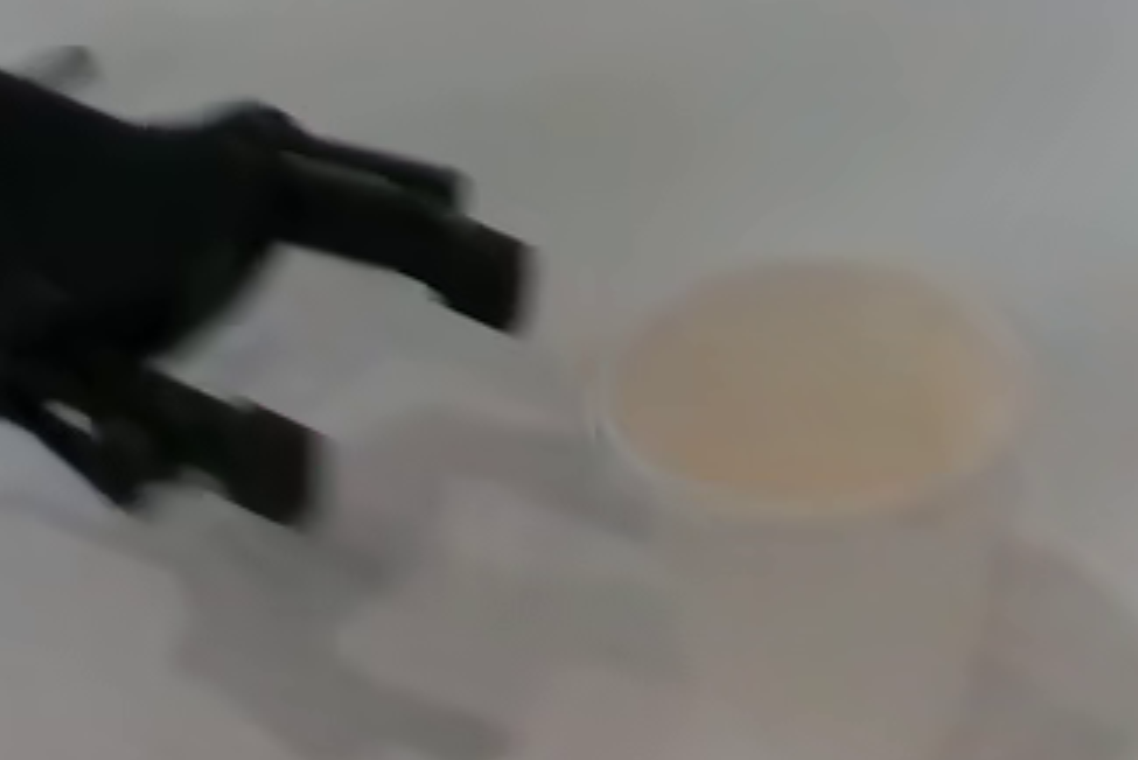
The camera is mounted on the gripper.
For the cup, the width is 6.6 centimeters.
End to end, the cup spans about 9.7 centimeters.
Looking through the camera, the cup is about 42.1 centimeters away.
